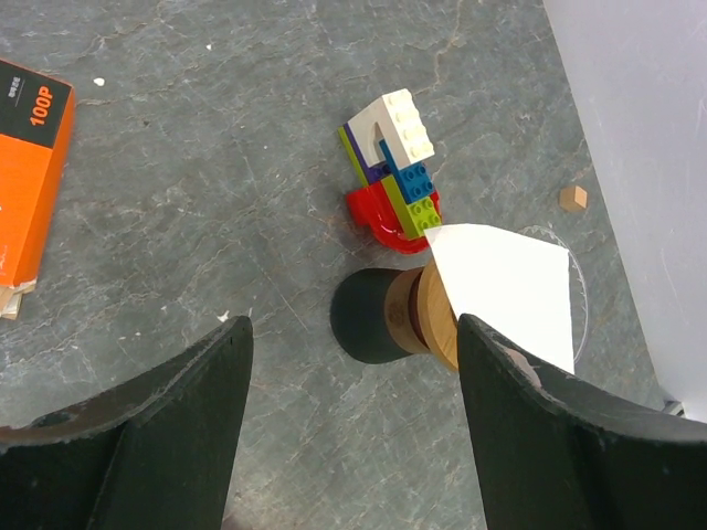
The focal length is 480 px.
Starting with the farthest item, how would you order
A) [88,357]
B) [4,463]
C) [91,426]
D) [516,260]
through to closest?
[88,357]
[516,260]
[91,426]
[4,463]

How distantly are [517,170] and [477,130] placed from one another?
0.079 metres

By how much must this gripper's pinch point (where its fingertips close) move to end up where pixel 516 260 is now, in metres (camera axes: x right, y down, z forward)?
(0.099, -0.022, 0.138)

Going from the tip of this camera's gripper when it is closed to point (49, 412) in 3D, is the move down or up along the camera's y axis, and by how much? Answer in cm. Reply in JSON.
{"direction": "down", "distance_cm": 7.9}

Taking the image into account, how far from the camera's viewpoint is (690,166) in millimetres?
646

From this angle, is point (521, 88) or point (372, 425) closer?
point (372, 425)

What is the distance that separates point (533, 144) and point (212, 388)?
24.66 inches

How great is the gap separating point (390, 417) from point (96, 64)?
38.9 centimetres

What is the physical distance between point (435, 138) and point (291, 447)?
1.181ft

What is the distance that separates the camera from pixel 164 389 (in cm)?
9.0

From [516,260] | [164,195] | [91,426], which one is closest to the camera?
[91,426]

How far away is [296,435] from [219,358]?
316 millimetres

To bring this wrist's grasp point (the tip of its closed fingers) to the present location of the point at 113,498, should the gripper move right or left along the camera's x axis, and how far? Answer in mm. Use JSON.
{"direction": "left", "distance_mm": 33}

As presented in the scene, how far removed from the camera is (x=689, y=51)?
2.010ft

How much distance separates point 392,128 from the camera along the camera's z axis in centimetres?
41.4

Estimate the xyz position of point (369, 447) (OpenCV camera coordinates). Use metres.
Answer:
(0.015, 0.169, 0.439)

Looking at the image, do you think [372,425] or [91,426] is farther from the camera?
[372,425]

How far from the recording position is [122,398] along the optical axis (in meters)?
0.086

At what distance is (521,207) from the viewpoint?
607 mm

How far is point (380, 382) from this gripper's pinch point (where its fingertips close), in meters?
0.321

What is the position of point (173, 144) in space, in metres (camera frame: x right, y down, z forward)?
(-0.144, -0.097, 0.385)

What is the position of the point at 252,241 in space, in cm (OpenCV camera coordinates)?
(-8.6, -2.0, 40.9)

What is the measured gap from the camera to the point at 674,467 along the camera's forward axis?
0.047m

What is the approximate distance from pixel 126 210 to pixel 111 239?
0.97 inches

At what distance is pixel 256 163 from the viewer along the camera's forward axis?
421 millimetres

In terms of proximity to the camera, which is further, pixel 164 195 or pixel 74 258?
pixel 164 195

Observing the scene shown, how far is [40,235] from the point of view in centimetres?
29.6
